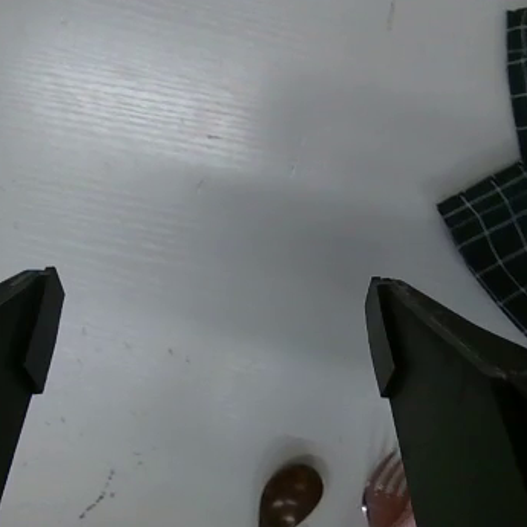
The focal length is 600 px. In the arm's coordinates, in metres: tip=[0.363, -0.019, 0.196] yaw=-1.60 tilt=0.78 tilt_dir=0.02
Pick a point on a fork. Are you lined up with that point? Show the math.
Fork: pixel (384, 494)
Spot straight below the gripper: (239, 217)
Error right in the picture ≈ 0.087 m
Error up in the picture ≈ -0.162 m
Picture right, in the arm's axes = (cos(yaw), sin(yaw)) = (cos(-1.60), sin(-1.60)) = (-0.029, -1.000)
Picture up, in the arm's axes = (-sin(yaw), cos(yaw)) = (1.000, -0.029)
Move = error right * picture right + error up * picture up = 0.087 * (-0.029, -1.000) + (-0.162) * (1.000, -0.029) = (-0.165, -0.082) m
Target = tip + move = (0.363, -0.019) + (-0.165, -0.082) = (0.198, -0.101) m
Length of the move = sqrt((-0.165)^2 + (-0.082)^2) = 0.184 m
Lined up (within 0.02 m)? 0.184 >= 0.02, so no
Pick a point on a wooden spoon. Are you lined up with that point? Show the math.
Wooden spoon: pixel (292, 491)
Spot straight below the gripper: (239, 217)
Error right in the picture ≈ 0.032 m
Error up in the picture ≈ -0.153 m
Picture right, in the arm's axes = (cos(yaw), sin(yaw)) = (cos(-1.60), sin(-1.60)) = (-0.029, -1.000)
Picture up, in the arm's axes = (-sin(yaw), cos(yaw)) = (1.000, -0.029)
Move = error right * picture right + error up * picture up = 0.032 * (-0.029, -1.000) + (-0.153) * (1.000, -0.029) = (-0.154, -0.028) m
Target = tip + move = (0.363, -0.019) + (-0.154, -0.028) = (0.209, -0.047) m
Length of the move = sqrt((-0.154)^2 + (-0.028)^2) = 0.157 m
Lined up (within 0.02 m)? 0.157 >= 0.02, so no
